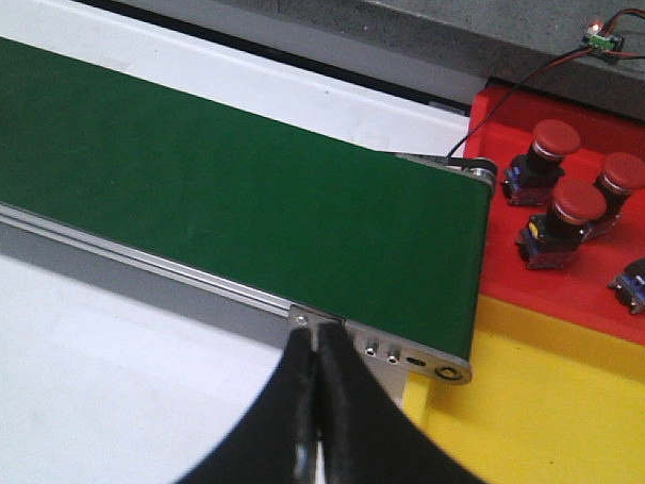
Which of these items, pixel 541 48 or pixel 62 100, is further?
pixel 541 48

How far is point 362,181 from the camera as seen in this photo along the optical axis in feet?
1.259

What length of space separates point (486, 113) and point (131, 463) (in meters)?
0.427

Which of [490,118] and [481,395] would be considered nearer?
[481,395]

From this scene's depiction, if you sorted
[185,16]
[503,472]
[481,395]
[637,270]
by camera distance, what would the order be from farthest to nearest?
[185,16], [637,270], [481,395], [503,472]

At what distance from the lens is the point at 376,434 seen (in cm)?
7.4

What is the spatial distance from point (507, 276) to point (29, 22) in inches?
21.41

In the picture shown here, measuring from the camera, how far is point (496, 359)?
39.0 cm

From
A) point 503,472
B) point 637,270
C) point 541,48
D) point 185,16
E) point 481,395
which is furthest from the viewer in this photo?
point 185,16

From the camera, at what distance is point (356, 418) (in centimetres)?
7.8

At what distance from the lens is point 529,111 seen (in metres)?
0.523

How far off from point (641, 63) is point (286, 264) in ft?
1.246

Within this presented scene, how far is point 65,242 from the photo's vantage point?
1.105 feet

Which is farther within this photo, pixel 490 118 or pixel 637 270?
pixel 490 118

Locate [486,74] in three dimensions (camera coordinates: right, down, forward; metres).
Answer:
(0.158, -0.160, 0.504)

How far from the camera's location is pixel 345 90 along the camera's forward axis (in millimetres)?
550

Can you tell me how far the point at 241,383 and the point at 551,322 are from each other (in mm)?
224

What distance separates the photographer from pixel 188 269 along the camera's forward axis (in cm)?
32.5

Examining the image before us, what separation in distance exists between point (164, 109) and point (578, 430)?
376mm

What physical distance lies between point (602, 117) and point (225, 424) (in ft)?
1.442

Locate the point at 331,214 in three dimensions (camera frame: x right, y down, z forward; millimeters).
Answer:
(6, -19, 362)

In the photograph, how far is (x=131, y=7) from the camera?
574mm

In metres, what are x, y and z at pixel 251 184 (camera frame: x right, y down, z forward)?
(-0.050, -0.041, 0.368)
